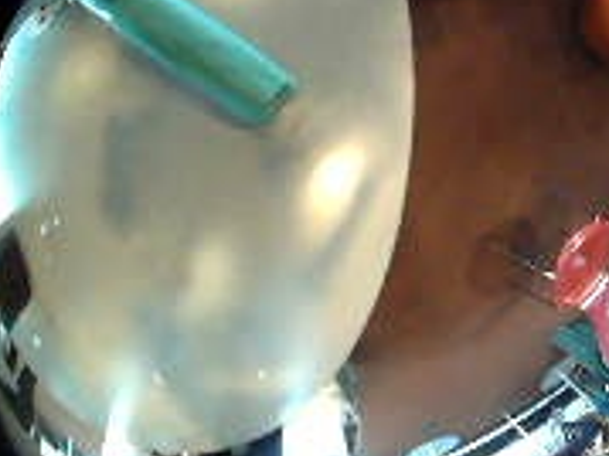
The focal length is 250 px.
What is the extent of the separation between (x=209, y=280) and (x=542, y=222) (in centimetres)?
152.8

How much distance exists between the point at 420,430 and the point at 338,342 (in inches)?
90.88

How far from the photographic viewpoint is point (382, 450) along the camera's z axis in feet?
5.837

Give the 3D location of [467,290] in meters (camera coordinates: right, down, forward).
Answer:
(0.832, 0.348, 1.130)

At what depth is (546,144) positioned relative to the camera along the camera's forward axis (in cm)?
81.5

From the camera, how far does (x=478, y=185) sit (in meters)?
0.921

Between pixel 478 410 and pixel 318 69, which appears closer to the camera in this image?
pixel 318 69

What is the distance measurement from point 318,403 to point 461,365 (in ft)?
5.110

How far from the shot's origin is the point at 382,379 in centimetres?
136.9

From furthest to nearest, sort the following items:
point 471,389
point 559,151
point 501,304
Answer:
point 471,389 → point 501,304 → point 559,151

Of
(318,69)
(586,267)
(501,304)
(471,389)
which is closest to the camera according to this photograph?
(318,69)

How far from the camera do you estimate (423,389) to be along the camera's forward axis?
143.6 cm

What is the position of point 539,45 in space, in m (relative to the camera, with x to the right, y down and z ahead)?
(0.940, -0.879, 0.651)

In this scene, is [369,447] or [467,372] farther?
[369,447]

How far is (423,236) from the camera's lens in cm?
102.1

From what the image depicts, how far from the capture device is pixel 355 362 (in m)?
1.302

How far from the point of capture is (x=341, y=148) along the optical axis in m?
0.191

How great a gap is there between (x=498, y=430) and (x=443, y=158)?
10.468ft

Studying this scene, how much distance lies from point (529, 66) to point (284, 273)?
1.302m

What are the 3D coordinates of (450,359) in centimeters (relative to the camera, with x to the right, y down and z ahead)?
(86.0, 86.8, 133.0)

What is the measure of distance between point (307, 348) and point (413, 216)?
870 millimetres

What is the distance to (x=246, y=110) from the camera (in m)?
0.168

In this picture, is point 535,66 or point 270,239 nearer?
point 270,239
